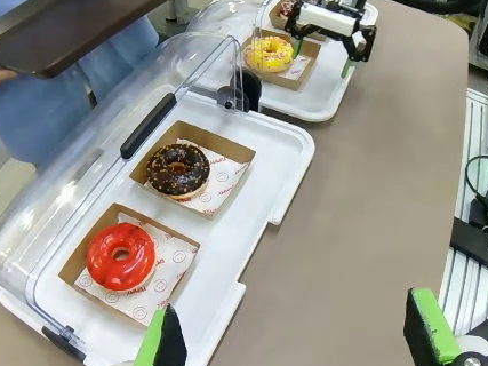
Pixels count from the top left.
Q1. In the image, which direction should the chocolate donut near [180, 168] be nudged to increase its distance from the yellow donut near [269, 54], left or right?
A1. left

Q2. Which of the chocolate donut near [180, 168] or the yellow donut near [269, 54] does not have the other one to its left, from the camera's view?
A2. the chocolate donut

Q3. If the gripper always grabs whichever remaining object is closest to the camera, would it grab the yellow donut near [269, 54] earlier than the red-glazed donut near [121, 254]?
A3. no

